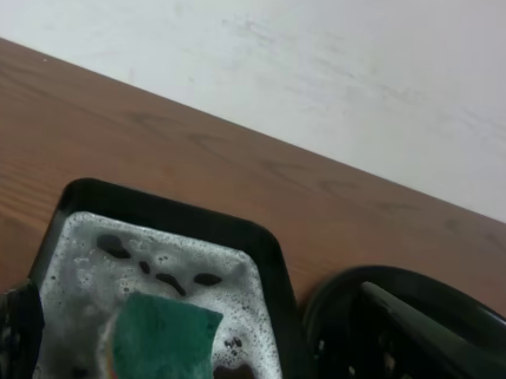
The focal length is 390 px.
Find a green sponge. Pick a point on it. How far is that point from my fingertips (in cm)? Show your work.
Where the fingertips would meet: at (192, 302), depth: about 9.5 cm
Green sponge: at (163, 335), depth: about 23.3 cm
Forward = object depth - fingertip depth = 23.3 - 9.5 = 13.8 cm
Right of the fingertips: about -1.9 cm
Down from the fingertips: about 6.9 cm
Total distance = sqrt(forward^2 + right^2 + down^2) = sqrt(13.8^2 + (-1.9)^2 + 6.9^2) = 15.5 cm
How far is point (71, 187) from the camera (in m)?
0.297
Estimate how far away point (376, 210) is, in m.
0.557
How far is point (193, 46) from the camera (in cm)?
57.1
